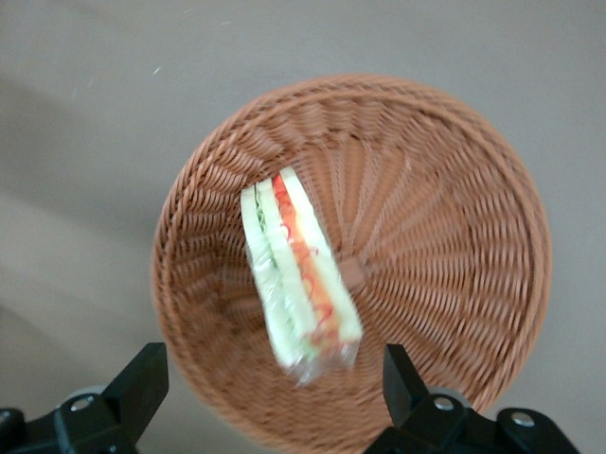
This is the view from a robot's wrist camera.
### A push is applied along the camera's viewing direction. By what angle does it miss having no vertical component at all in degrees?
84°.

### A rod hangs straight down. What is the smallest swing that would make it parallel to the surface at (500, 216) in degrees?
38°.

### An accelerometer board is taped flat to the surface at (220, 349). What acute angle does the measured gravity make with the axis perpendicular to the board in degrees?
56°.

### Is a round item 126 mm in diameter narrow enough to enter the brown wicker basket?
Yes.

